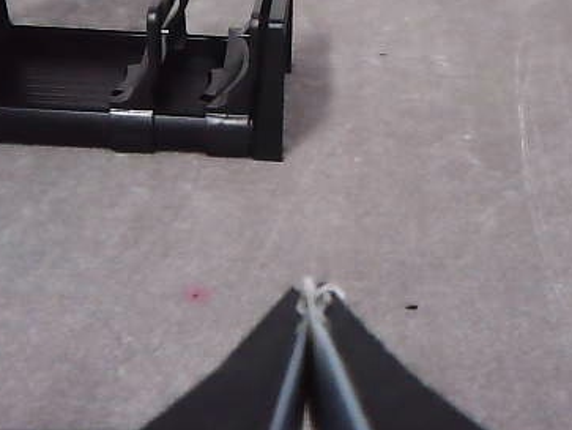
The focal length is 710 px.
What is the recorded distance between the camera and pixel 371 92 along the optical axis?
0.44 m

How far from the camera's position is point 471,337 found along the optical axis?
0.922ft

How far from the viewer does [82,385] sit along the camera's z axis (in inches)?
10.27

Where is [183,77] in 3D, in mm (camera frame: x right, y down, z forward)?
(-62, -83, 429)

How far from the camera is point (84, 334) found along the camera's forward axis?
0.915 feet

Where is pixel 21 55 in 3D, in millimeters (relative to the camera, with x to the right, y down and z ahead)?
(-167, -101, 452)

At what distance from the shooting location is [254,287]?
301 mm

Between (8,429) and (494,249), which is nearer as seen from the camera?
(8,429)

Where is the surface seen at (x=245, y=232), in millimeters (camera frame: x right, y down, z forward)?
(-19, 8, 329)

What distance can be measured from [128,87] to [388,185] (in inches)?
6.06

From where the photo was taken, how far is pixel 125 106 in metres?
0.37

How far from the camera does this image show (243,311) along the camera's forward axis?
290 millimetres

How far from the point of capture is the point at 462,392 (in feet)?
0.85

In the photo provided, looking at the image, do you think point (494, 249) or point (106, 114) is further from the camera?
point (106, 114)

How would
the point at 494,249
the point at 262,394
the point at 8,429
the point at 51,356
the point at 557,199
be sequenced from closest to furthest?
1. the point at 262,394
2. the point at 8,429
3. the point at 51,356
4. the point at 494,249
5. the point at 557,199

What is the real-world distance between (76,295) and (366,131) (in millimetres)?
187

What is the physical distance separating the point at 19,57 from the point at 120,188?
6.11 inches

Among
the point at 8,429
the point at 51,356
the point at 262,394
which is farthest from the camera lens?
the point at 51,356

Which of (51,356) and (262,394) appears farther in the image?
(51,356)

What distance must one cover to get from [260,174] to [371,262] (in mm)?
84

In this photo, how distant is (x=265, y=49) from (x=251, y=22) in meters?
0.01

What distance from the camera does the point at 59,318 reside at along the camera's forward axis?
0.28 metres
